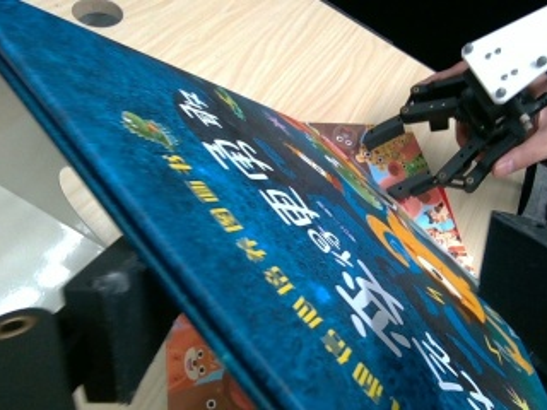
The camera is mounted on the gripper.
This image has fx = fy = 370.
Find the real distance, not the image one, between the point at (217, 53) and the point at (317, 65).
a: 0.08 m b: 0.20 m c: 0.12 m

c

Find the real distance, not the image one, between the point at (91, 322) and the point at (501, 74).
a: 0.56 m b: 0.28 m c: 0.14 m

b

Find the real distance, not the image one, between the point at (412, 101) and the point at (414, 67).
a: 0.34 m b: 0.21 m

b

With the point at (501, 74) as zero, what's the depth of the point at (414, 67)?
a: 0.26 m b: 0.14 m c: 0.87 m d: 0.48 m

a

Depth reading at the point at (347, 45)?
a: 1.02 m b: 0.50 m

b

